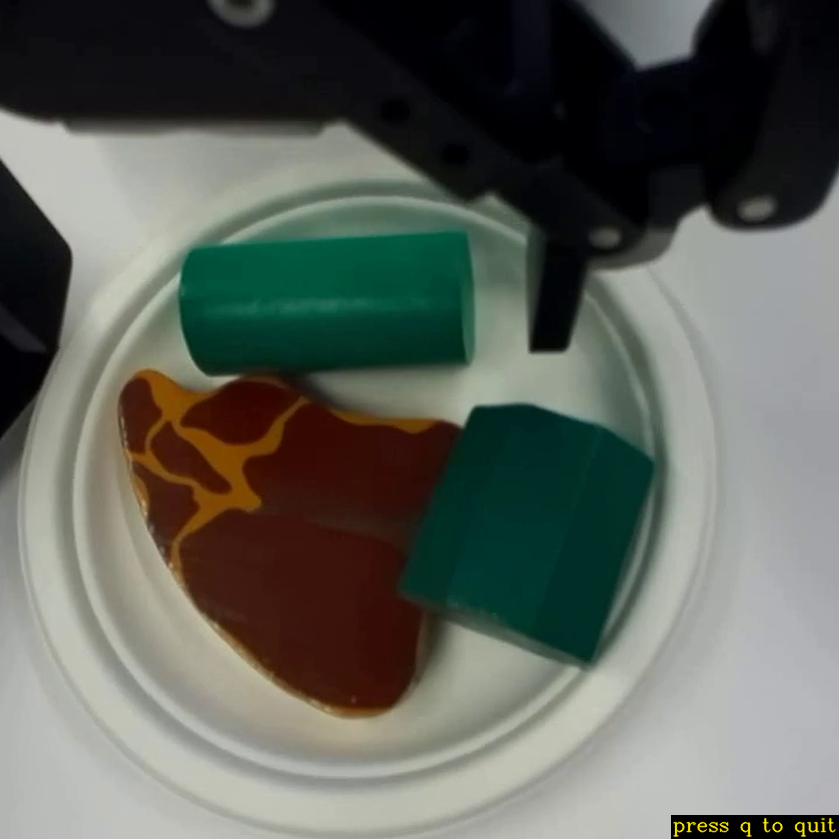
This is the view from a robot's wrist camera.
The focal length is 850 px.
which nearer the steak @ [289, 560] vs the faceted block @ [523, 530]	the faceted block
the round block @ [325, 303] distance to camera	19 centimetres
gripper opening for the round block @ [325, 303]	3 centimetres
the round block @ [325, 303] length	7 centimetres
